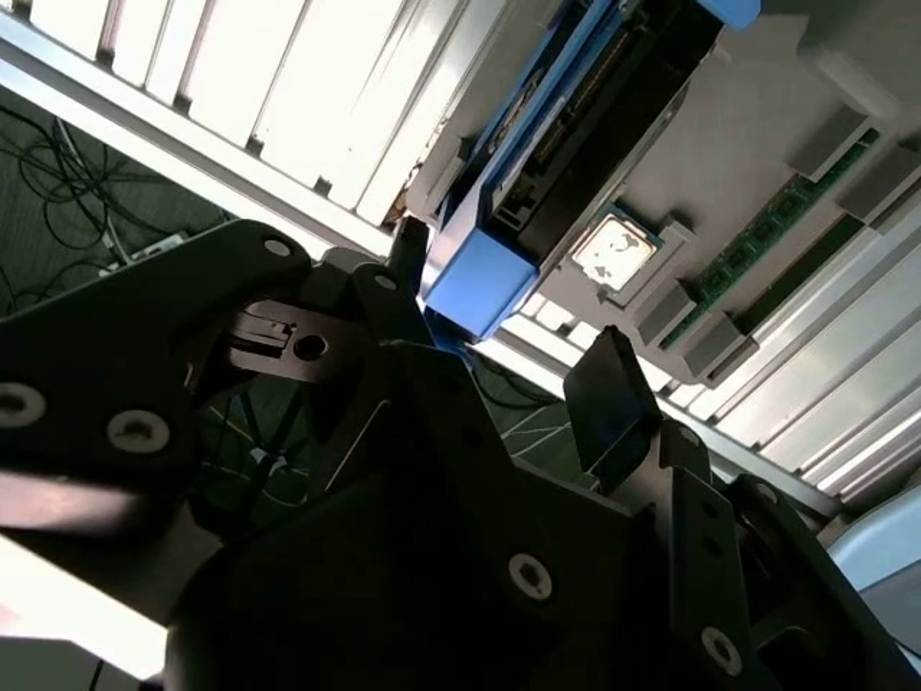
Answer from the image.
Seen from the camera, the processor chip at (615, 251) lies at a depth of 12 in.
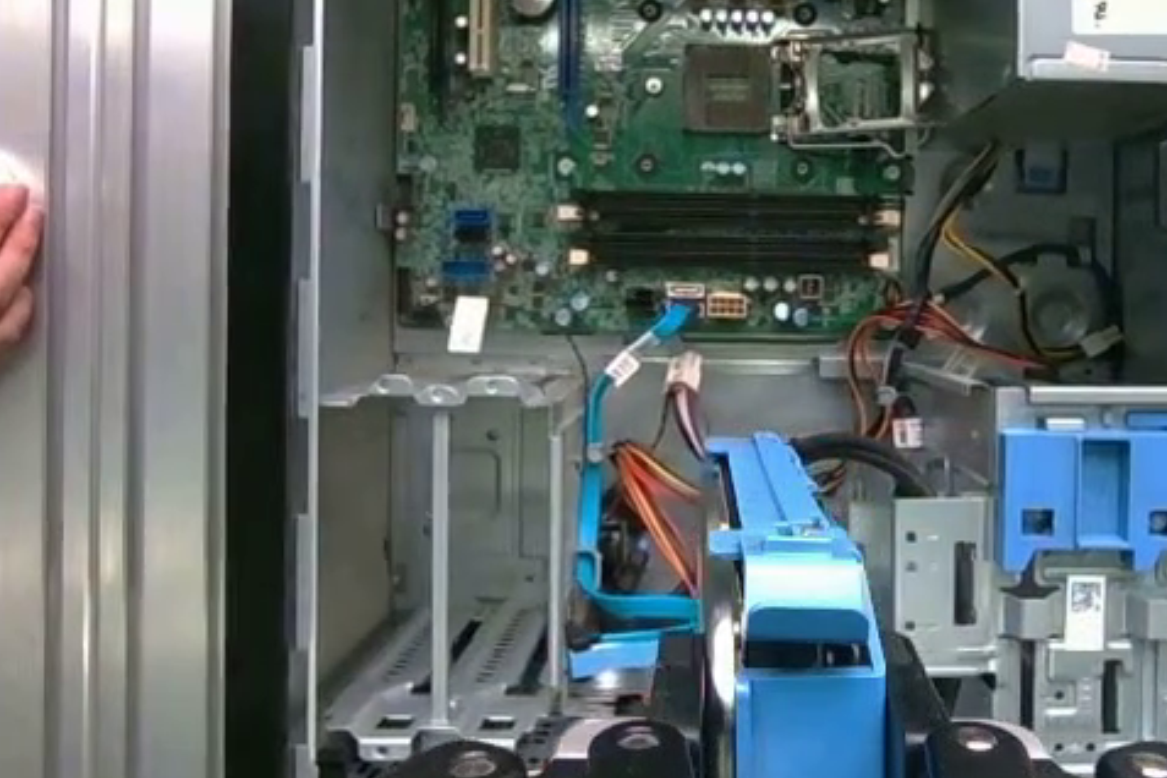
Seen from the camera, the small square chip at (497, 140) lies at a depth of 18 in.
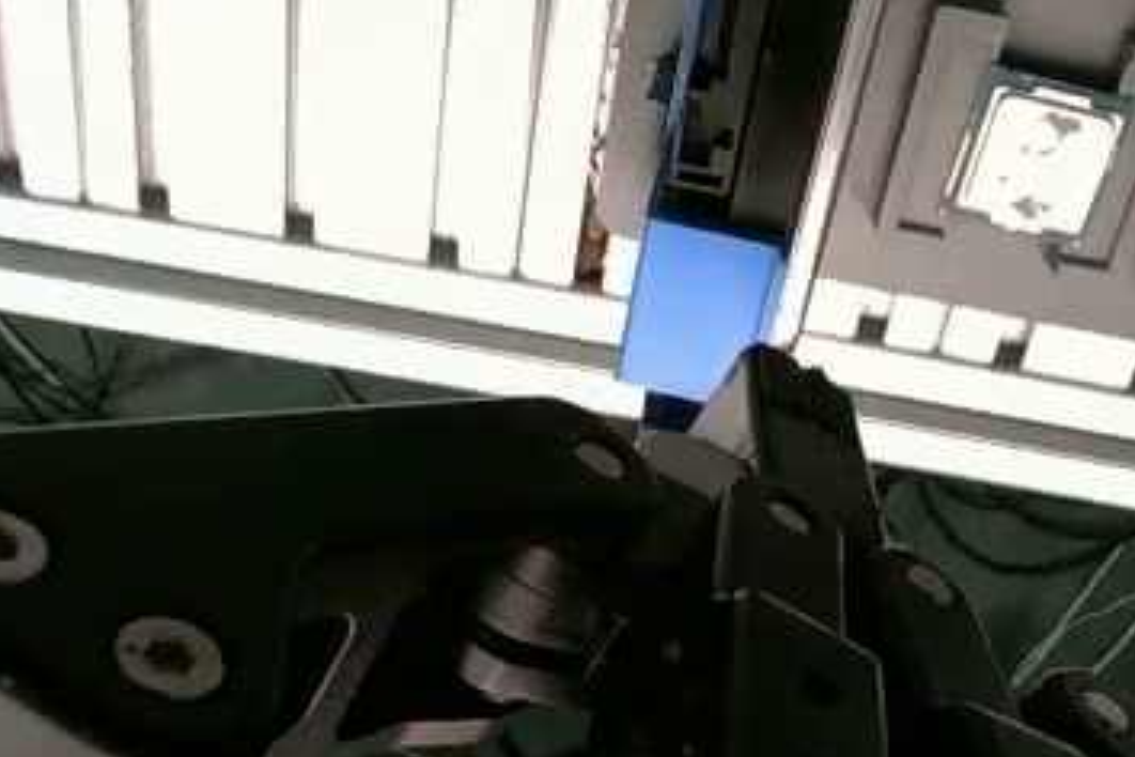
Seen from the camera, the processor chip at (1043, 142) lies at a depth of 12 in.
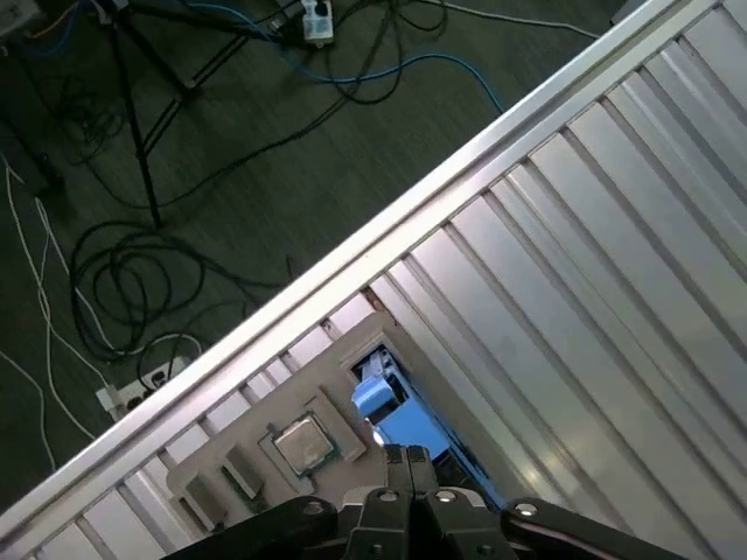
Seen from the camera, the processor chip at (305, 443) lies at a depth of 13 in.
